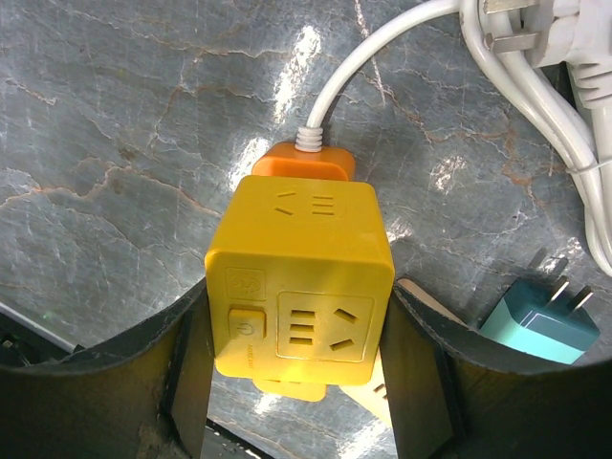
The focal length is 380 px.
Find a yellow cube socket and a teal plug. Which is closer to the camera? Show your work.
Yellow cube socket: at (298, 262), depth ≈ 11.3 cm
Teal plug: at (542, 322), depth ≈ 18.9 cm
Depths: 11.3 < 18.9
Closer to the camera: yellow cube socket
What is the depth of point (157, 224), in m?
0.249
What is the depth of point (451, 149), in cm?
18.9
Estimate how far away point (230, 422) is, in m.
0.318
